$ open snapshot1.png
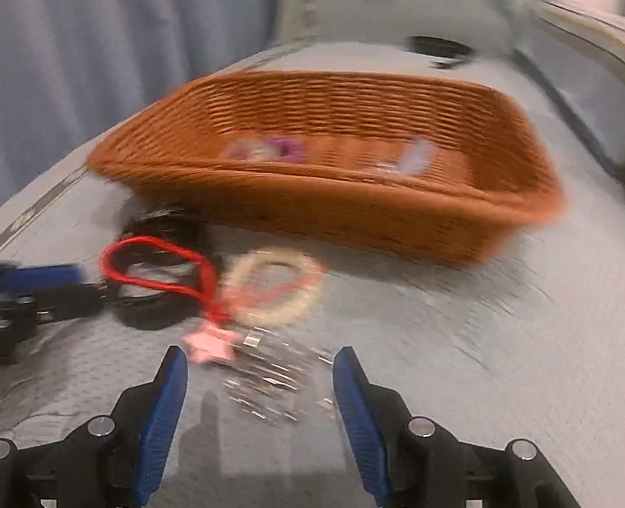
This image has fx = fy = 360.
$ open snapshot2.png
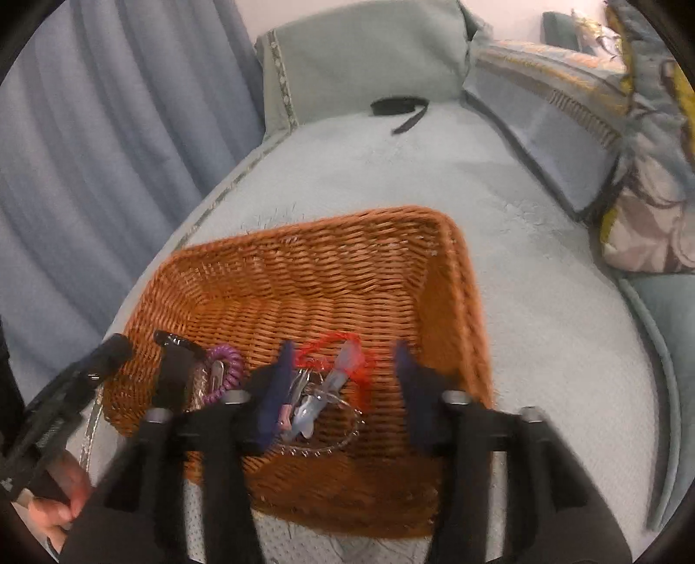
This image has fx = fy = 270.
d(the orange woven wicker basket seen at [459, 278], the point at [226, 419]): 12.8 cm
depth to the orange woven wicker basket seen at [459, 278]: 13.6 cm
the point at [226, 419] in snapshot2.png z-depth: 6.6 cm
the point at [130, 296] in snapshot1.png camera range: 17.1 cm
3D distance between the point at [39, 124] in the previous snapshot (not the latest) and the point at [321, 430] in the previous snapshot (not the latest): 62.1 cm
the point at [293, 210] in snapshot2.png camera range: 36.9 cm
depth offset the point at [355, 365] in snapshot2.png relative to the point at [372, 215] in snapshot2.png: -3.2 cm
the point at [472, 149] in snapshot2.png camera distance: 40.4 cm
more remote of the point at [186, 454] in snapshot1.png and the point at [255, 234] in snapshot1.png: The point at [255, 234] in snapshot1.png
